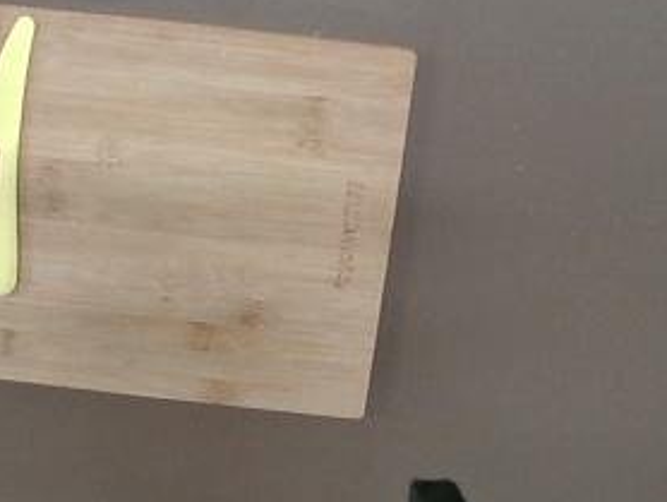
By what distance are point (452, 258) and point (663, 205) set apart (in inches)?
5.33

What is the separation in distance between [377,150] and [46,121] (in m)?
0.20

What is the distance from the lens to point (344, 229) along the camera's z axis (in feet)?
1.91

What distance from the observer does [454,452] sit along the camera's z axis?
2.127ft

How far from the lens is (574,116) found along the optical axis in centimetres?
59.6

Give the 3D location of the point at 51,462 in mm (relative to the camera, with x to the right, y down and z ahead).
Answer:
(-189, 141, 618)

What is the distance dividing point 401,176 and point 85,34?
21.4 centimetres

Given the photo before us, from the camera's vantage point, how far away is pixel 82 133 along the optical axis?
1.800 ft

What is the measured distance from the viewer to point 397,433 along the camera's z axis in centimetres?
64.0

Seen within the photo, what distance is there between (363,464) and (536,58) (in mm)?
285

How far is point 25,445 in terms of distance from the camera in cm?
61.3

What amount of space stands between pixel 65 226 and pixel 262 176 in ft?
0.41

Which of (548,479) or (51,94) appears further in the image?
(548,479)

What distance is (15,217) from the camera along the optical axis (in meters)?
0.56

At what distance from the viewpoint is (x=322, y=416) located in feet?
2.07

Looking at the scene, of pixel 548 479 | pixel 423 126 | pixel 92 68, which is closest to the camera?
pixel 92 68

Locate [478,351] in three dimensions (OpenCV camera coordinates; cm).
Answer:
(9.1, 6.3, 63.1)

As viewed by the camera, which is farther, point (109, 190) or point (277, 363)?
point (277, 363)

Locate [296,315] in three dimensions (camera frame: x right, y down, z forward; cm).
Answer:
(-2.5, 4.0, 59.5)

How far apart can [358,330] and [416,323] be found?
0.04m

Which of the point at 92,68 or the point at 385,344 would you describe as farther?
the point at 385,344

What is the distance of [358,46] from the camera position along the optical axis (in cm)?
55.4

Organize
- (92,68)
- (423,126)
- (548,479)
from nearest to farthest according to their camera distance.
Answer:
(92,68)
(423,126)
(548,479)
